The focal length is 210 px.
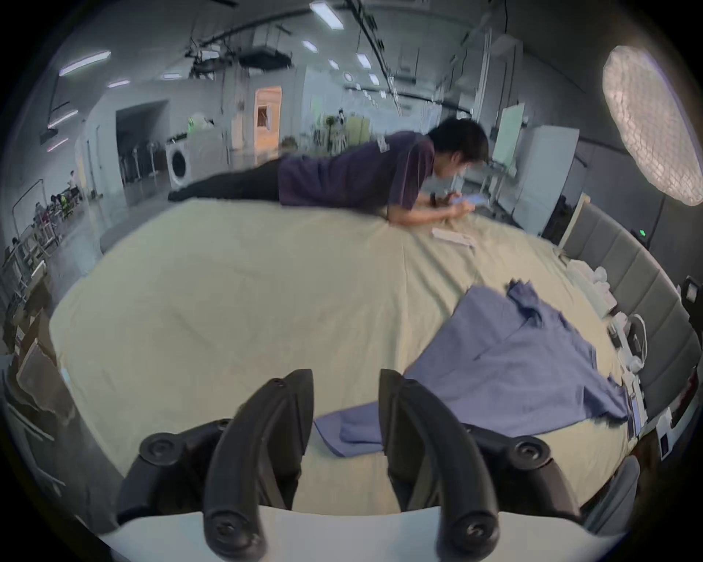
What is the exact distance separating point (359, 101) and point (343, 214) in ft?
21.650

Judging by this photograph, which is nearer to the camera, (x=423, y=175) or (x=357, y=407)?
(x=357, y=407)

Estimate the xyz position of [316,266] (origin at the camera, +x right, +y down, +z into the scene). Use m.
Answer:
(-0.068, -0.031, 0.401)

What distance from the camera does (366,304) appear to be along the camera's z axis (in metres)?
0.335

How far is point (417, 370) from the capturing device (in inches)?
9.89

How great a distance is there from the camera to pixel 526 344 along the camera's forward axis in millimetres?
295

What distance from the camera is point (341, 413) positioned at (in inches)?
7.90

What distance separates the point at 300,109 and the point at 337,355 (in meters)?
7.260

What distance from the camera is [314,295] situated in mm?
338

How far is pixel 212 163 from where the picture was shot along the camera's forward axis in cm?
174.8

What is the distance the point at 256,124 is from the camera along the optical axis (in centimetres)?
509.4

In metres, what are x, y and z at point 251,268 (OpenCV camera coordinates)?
(-0.195, -0.027, 0.374)

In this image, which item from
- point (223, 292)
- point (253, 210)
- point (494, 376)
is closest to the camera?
point (494, 376)

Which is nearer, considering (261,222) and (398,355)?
(398,355)

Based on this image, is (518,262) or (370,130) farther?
(370,130)

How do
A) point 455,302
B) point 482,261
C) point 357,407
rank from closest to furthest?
1. point 357,407
2. point 455,302
3. point 482,261

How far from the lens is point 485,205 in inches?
115.75

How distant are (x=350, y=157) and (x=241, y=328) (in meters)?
0.572

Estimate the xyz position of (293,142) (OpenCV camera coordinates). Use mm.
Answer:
(-1848, -4460, 5489)

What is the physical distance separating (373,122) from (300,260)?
6.666m

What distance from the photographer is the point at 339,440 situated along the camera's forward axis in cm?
17.6

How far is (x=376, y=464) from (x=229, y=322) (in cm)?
27.0

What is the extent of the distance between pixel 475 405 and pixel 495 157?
15.483ft
